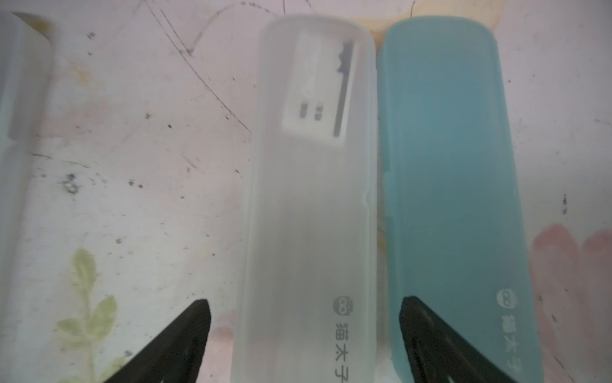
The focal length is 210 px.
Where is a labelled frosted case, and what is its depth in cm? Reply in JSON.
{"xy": [307, 301], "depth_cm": 13.1}
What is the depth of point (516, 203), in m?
0.124
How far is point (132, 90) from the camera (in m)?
0.148
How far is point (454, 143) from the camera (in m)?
0.129
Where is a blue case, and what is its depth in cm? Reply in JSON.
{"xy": [455, 237], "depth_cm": 12.1}
